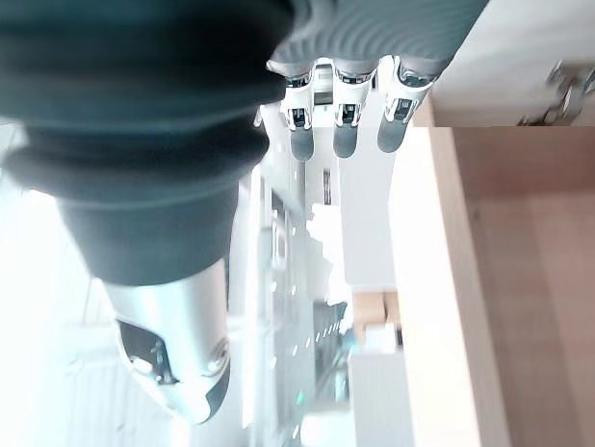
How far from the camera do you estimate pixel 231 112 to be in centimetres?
6.5

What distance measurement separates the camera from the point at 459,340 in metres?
0.218

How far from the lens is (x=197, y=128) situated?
6.4 centimetres

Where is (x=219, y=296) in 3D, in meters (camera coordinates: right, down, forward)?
(-0.028, 0.026, 0.106)

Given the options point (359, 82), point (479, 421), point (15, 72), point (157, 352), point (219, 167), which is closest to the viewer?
point (15, 72)

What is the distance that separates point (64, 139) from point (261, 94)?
0.041m

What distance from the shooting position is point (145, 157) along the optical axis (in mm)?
64

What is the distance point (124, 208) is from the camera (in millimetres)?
71

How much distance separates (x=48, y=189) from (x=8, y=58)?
0.087ft

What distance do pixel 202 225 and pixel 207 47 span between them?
0.143 feet

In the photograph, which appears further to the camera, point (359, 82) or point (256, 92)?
point (359, 82)

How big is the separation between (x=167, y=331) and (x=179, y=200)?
0.055 m

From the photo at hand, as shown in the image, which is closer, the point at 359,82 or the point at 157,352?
the point at 157,352

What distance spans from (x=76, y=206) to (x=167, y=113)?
3.2 cm

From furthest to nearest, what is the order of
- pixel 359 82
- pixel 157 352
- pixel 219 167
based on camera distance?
pixel 359 82 > pixel 157 352 > pixel 219 167

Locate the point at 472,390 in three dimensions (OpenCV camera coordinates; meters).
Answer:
(0.113, 0.109, 0.198)

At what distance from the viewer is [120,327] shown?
0.332 ft

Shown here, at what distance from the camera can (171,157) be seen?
6.6 centimetres

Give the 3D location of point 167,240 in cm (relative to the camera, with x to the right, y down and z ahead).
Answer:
(-3.5, 0.5, 8.0)

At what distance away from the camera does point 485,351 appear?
8.10 inches

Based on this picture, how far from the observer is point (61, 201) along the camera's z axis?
67 mm

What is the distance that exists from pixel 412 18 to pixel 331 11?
0.81 inches
